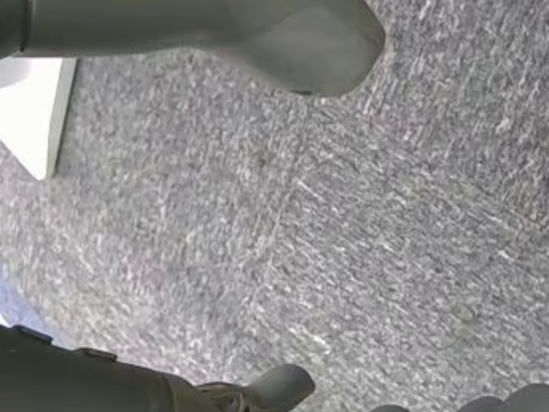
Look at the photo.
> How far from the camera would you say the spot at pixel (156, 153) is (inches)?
41.8 inches
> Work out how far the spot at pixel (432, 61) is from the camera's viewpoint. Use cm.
71.8 centimeters
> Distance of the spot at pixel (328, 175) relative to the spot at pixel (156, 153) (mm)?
326 millimeters
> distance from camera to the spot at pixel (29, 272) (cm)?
139.2 centimeters
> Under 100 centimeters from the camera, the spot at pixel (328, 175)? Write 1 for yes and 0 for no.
1
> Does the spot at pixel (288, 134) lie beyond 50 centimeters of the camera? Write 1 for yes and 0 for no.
1
